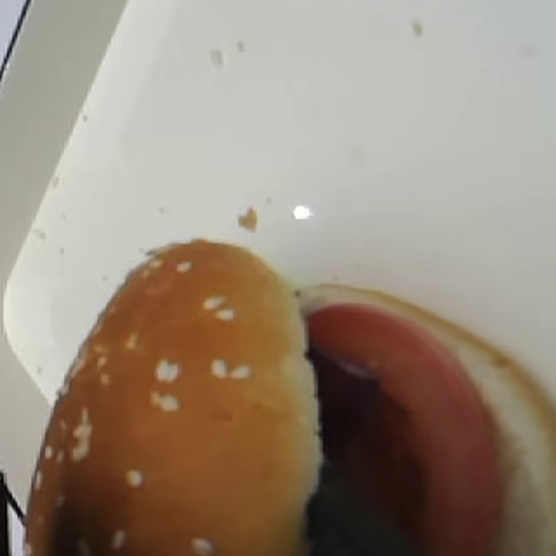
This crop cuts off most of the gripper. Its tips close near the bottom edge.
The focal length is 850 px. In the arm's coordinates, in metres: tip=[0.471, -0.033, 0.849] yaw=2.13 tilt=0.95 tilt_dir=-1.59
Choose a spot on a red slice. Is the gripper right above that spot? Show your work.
Red slice: at (412, 433)
Spot straight below the gripper: (152, 538)
Gap right in the picture ~ 0.011 m
Gap up in the picture ~ 0.013 m
Picture right, in the arm's axes = (cos(yaw), sin(yaw)) = (cos(2.13), sin(2.13)) = (-0.531, 0.848)
Picture up, in the arm's axes = (-sin(yaw), cos(yaw)) = (-0.848, -0.531)
Move = gap right * picture right + gap up * picture up = 0.011 * (-0.531, 0.848) + 0.013 * (-0.848, -0.531) = (-0.017, 0.002) m
New position = tip + move = (0.471, -0.033) + (-0.017, 0.002) = (0.454, -0.031) m
Distance to move = sqrt((-0.017)**2 + 0.002**2) = 0.017 m
Lined up (within 0.02 m)? 0.017 < 0.02, so yes
